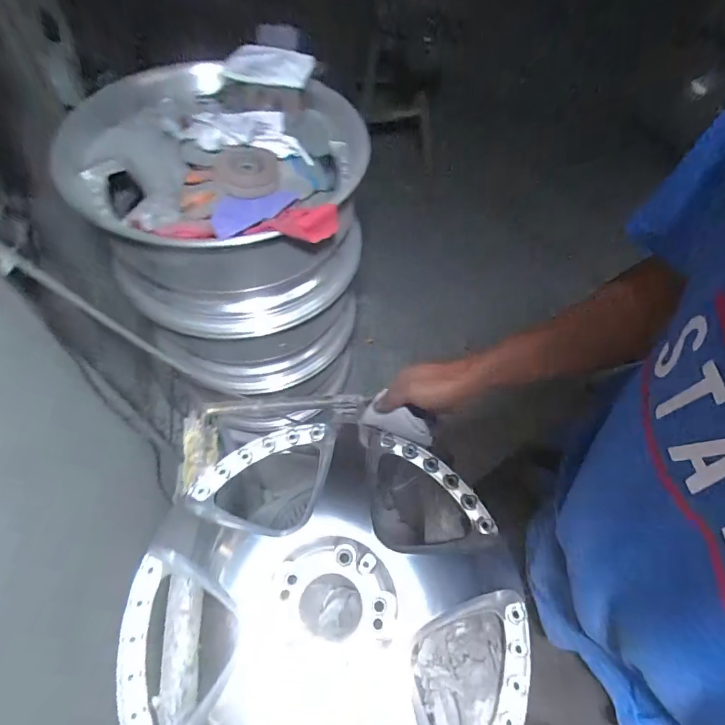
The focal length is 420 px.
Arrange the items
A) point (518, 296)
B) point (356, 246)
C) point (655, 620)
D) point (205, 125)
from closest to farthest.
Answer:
point (655, 620), point (205, 125), point (356, 246), point (518, 296)

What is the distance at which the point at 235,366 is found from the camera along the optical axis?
0.866 m

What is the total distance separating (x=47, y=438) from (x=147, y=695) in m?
0.468

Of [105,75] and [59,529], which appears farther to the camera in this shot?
[105,75]

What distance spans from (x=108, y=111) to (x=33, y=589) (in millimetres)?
775

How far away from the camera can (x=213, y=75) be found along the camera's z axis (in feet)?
2.363

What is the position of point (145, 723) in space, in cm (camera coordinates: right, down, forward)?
(-20.4, 34.0, 39.5)

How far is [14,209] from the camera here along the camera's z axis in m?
0.737

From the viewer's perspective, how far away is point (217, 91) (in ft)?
2.422

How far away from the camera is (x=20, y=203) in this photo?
73.6 cm

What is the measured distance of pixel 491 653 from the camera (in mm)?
456

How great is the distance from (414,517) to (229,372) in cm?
51.6

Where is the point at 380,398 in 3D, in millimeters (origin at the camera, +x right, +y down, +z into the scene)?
(22, 44, 513)

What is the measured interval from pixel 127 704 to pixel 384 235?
4.338 ft

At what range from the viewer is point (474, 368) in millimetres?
440

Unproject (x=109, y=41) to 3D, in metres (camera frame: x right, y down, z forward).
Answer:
(-0.500, -0.636, 0.830)

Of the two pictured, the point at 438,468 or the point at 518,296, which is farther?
the point at 518,296

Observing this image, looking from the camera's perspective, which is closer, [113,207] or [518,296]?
[113,207]

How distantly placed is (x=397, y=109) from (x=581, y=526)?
171.6 cm

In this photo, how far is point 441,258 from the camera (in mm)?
1555

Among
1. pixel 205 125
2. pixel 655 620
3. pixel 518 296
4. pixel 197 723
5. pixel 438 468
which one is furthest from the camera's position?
pixel 518 296

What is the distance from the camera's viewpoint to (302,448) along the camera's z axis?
54.2 cm

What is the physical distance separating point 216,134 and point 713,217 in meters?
0.624
